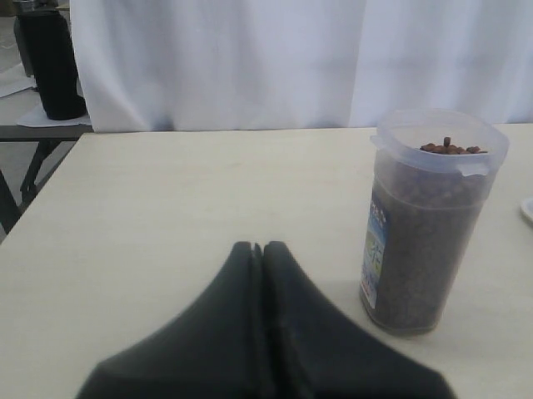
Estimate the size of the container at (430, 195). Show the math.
Physical size ≈ 17.5 cm
Edges: (370, 316), (453, 111)
Apparent size = √((453 − 370)² + (316 − 111)²) = 221 px
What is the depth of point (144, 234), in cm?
45.1
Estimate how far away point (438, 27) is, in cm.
61.6
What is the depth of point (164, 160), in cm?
60.1
